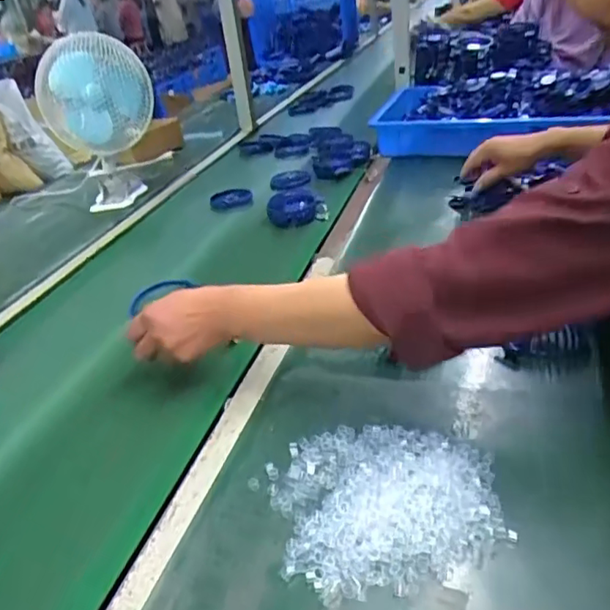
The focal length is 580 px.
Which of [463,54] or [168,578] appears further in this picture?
[463,54]

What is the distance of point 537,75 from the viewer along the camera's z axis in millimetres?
1299

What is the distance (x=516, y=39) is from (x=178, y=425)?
1234 mm

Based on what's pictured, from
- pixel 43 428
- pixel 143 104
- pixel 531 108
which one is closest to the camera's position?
pixel 43 428

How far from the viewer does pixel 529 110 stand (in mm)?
1279

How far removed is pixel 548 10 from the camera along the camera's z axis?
1429 mm

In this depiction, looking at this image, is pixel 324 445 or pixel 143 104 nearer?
pixel 324 445

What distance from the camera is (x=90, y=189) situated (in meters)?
1.305

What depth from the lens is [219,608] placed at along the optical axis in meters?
0.401

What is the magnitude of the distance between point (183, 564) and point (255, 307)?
226 mm

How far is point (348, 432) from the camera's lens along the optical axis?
20.89 inches

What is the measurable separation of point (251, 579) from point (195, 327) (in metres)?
0.253

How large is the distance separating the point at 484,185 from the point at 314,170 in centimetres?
35.7

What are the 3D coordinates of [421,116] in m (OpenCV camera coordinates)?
(0.246, -0.397, 1.228)

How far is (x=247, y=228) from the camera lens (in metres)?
1.093

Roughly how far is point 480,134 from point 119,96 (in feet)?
2.338

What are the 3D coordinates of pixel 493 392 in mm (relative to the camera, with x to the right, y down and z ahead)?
(188, 87, 574)

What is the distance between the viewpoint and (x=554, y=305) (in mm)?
475

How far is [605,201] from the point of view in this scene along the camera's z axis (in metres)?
0.432

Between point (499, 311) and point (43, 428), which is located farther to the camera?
point (43, 428)

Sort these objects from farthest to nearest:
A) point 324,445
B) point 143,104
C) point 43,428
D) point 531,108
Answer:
1. point 531,108
2. point 143,104
3. point 43,428
4. point 324,445

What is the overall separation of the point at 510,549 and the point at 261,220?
2.514 ft

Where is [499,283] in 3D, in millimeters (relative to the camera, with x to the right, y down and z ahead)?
(155, -17, 461)
